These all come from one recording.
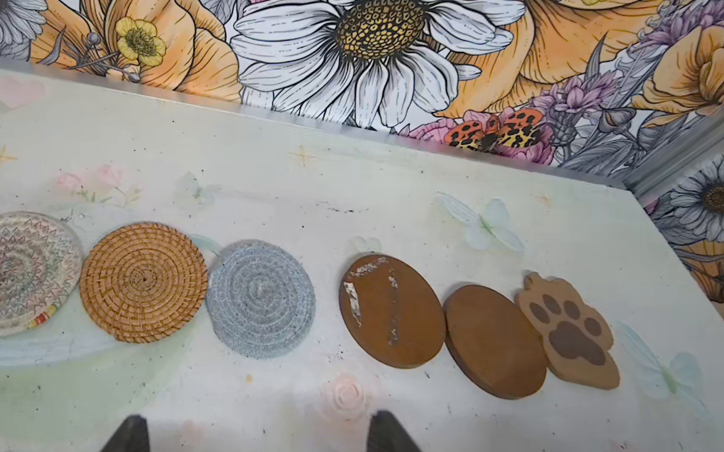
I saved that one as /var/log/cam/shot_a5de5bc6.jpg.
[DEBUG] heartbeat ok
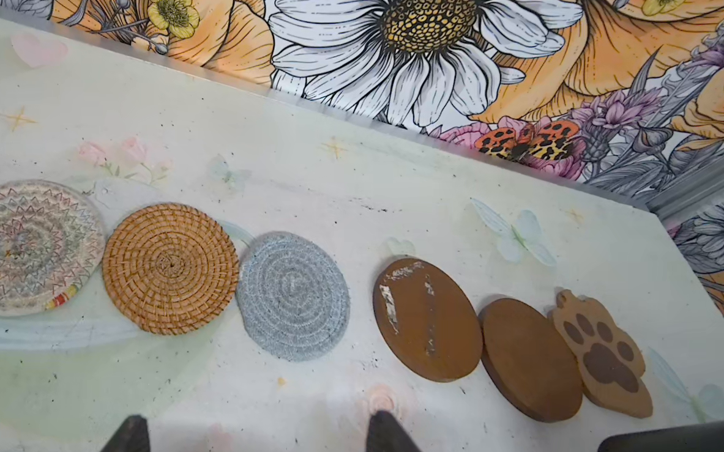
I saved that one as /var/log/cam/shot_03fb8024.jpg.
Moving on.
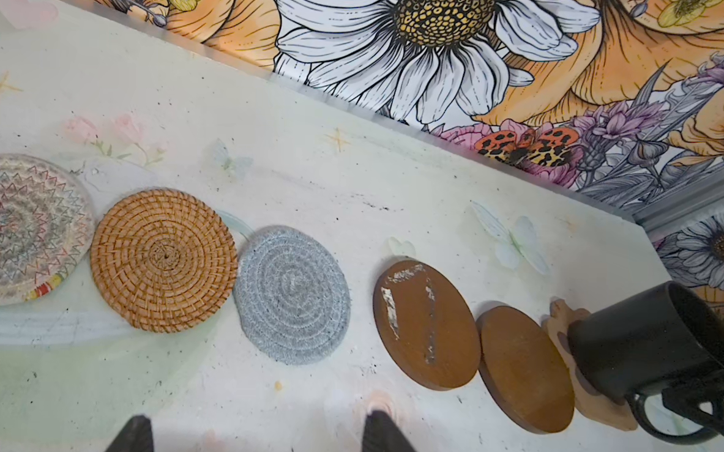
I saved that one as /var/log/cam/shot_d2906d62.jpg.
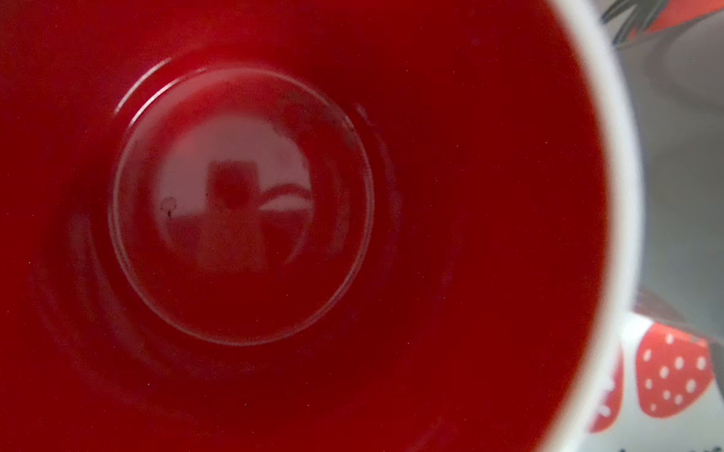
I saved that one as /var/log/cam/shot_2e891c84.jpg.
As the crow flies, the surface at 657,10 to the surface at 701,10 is 0.6 in.
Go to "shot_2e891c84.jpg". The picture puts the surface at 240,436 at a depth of 3.1 in.
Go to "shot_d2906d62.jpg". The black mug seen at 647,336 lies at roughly 18.0 in from the camera.
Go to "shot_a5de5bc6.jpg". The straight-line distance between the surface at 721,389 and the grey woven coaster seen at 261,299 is 21.8 in.
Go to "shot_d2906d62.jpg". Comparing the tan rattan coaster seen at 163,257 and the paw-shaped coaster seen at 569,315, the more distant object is the paw-shaped coaster.
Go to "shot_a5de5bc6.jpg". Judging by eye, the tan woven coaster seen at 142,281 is 12.9 in from the camera.
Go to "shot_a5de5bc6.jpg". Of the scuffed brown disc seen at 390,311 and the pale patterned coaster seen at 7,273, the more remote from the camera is the scuffed brown disc.
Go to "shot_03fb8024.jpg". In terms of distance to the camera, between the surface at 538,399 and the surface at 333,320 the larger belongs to the surface at 538,399.
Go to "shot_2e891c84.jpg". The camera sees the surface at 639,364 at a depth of 6.9 in.
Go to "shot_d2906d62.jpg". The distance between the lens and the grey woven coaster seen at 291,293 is 13.1 in.
